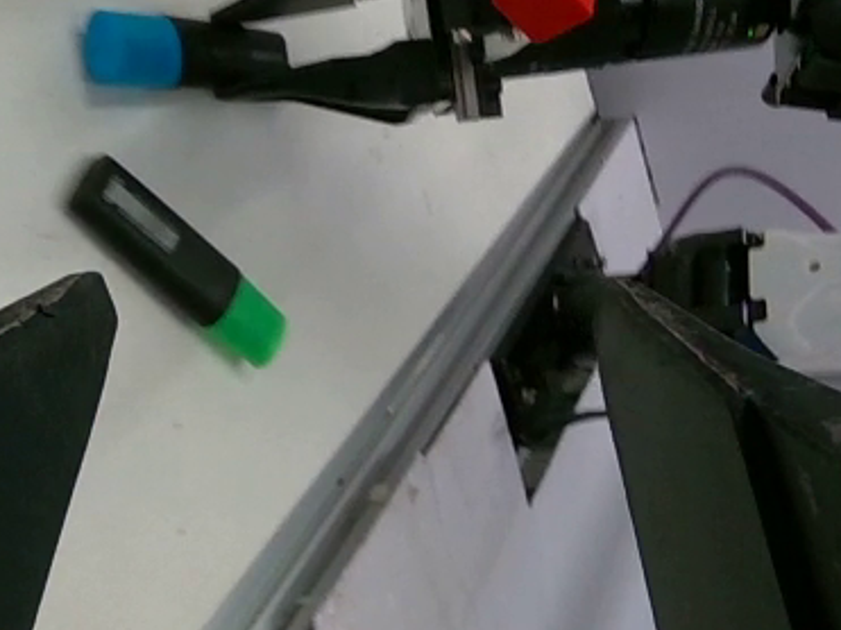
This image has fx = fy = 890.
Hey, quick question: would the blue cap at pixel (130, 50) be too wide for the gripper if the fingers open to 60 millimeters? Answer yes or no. No.
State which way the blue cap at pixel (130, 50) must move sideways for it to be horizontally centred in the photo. Right.
